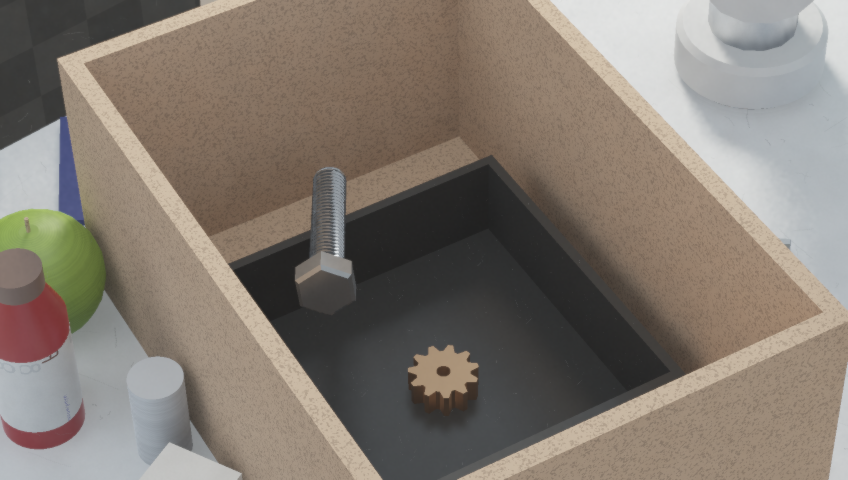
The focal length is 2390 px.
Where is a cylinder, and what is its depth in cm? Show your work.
Location: (158, 406)
Edges: (152, 357), (164, 446)
Apparent size = sqrt((164 - 152)^2 + (446 - 357)^2) = 90 px
Physical size ≈ 5.0 cm
Depth = focal length * physical size / apparent size = 2390 * 5.0 / 90 = 132.8 cm
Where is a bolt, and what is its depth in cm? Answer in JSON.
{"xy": [327, 248], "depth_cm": 132.9}
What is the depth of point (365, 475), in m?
1.11
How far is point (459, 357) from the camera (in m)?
1.36
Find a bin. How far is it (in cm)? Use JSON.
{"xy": [471, 298], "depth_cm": 141.2}
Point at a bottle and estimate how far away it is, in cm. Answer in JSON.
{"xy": [36, 357], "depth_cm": 129.1}
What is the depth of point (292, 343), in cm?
138.9
